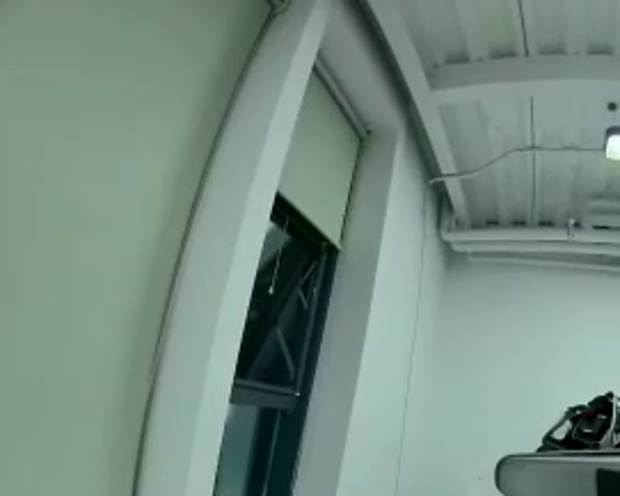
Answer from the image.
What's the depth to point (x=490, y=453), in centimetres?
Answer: That's 213.3 centimetres.
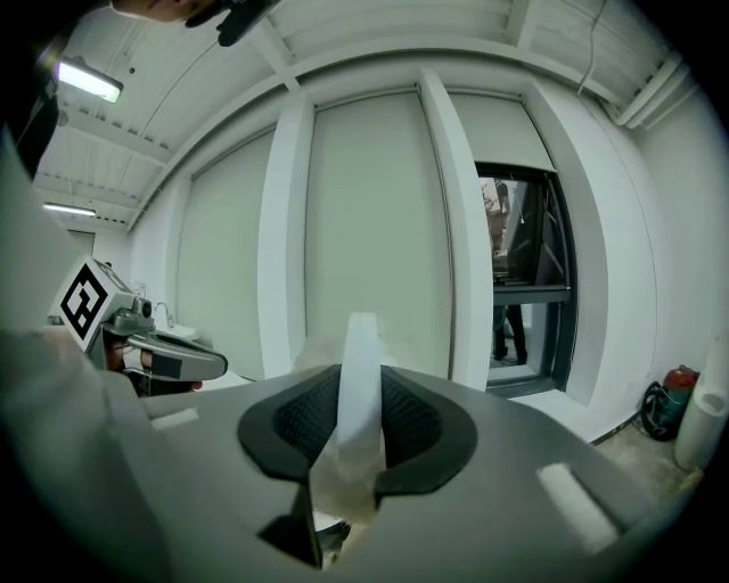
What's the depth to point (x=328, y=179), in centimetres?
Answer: That's 96.4 centimetres.
